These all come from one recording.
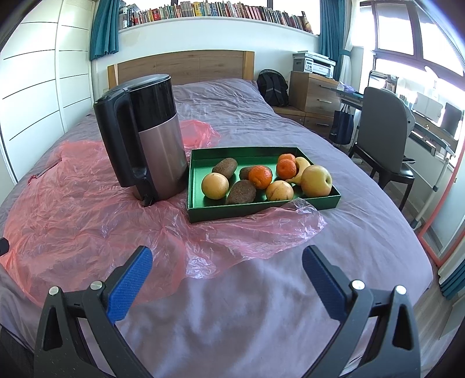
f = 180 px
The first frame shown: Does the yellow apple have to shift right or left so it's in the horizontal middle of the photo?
Left.
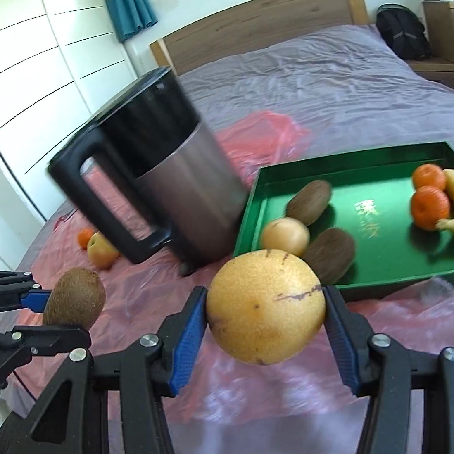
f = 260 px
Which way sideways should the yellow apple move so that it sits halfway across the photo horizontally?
Right.
